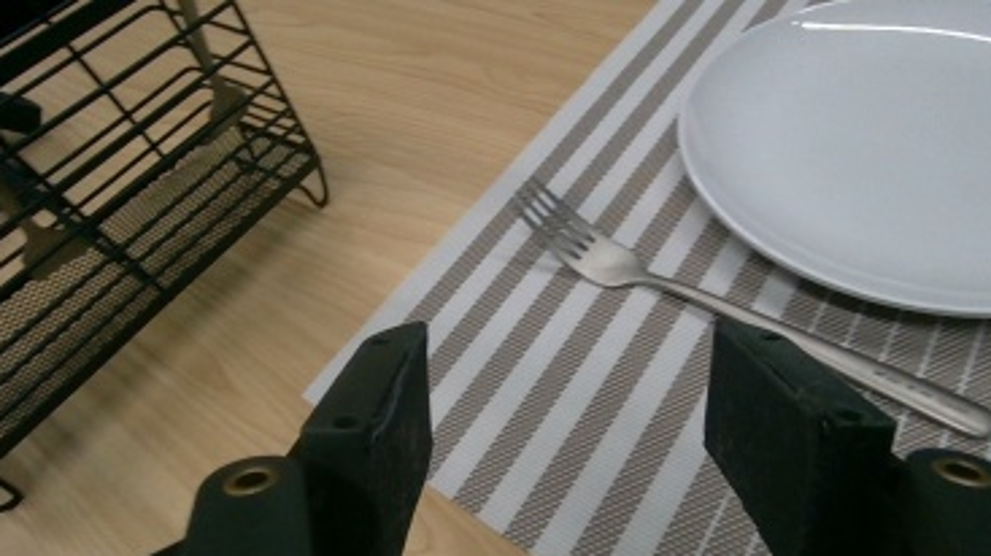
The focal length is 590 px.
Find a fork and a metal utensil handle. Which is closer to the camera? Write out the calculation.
Fork: at (590, 252), depth ≈ 25.6 cm
Metal utensil handle: at (911, 390), depth ≈ 19.7 cm
Comparison: 19.7 < 25.6
Answer: metal utensil handle
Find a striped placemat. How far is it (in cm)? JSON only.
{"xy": [568, 360], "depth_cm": 23.2}
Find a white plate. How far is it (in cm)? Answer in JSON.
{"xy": [887, 120], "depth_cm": 27.2}
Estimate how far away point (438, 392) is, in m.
0.233
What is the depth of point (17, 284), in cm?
22.1
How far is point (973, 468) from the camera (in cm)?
6.4
